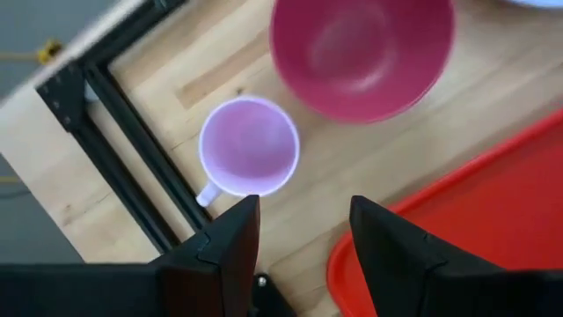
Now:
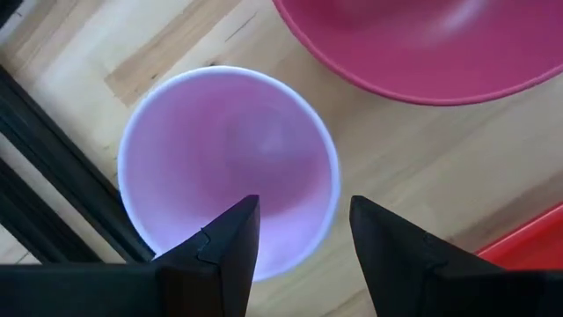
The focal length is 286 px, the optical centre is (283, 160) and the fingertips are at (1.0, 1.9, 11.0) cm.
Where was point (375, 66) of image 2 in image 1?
[326, 103]
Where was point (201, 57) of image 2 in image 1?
[234, 86]
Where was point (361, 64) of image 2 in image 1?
[319, 101]
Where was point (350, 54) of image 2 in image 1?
[314, 95]
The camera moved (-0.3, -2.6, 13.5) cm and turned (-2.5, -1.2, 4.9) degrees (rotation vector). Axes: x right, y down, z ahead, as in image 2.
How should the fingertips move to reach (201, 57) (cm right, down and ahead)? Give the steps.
Match in image 1: (234, 86)
Lens distortion: small
With the camera's turn undone = (234, 86) rotated by (2.5, 1.2, -4.9) degrees = (233, 77)
Parallax in x = 233 - 201 = 32 px
Pixels from centre = 233 - 283 = -50 px
Depth = (focal length · move right - pixels from centre · move ahead) / parallax = (286 · (-0.3) - (-50) · 13.5) / 32 = (-85.8 - (-675)) / 32 = 589.2 / 32 = 18.4 cm
Right of the camera = (x - centre x) · depth / focal length = (201 - 283) · 18.4 / 286 = -5.3 cm
Down from the camera = (y - centre y) · depth / focal length = (57 - 160) · 18.4 / 286 = -6.6 cm
Offset = (right, down, depth) - fingertips = (-5.3, -6.6, 18.4) - (1.0, 1.9, 11.0) = (-6.3, -8.5, 7.4) cm
If I closed now, would that point be between the fingertips? no
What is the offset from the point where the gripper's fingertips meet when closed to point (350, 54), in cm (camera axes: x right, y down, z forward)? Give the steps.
Match in image 1: (314, 95)
Lens distortion: small
With the camera's turn undone = (314, 95) rotated by (2.5, 1.2, -4.9) degrees = (314, 79)
Parallax in x = 314 - 350 = -36 px
Pixels from centre = 314 - 283 = 31 px
Depth = (focal length · move right - pixels from centre · move ahead) / parallax = (286 · (-0.3) - 31 · 13.5) / (-36) = (-85.8 - 418.5) / (-36) = -504.3 / (-36) = 14.0 cm
Right of the camera = (x - centre x) · depth / focal length = (350 - 283) · 14.0 / 286 = 3.3 cm
Down from the camera = (y - centre y) · depth / focal length = (54 - 160) · 14.0 / 286 = -5.2 cm
Offset = (right, down, depth) - fingertips = (3.3, -5.2, 14.0) - (1.0, 1.9, 11.0) = (2.3, -7.1, 3.0) cm
If I closed now, would that point be between the fingertips? no
